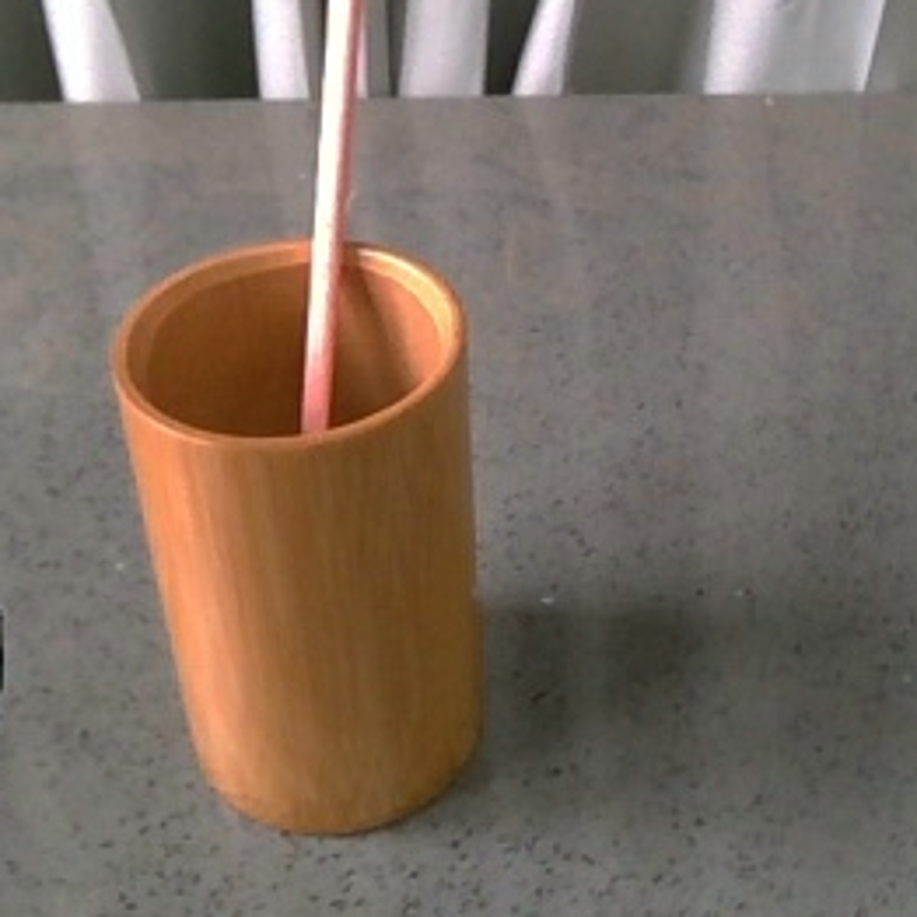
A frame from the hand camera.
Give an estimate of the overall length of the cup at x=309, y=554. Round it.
15 cm

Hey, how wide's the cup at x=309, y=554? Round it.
7 cm

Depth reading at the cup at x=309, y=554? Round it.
30 cm

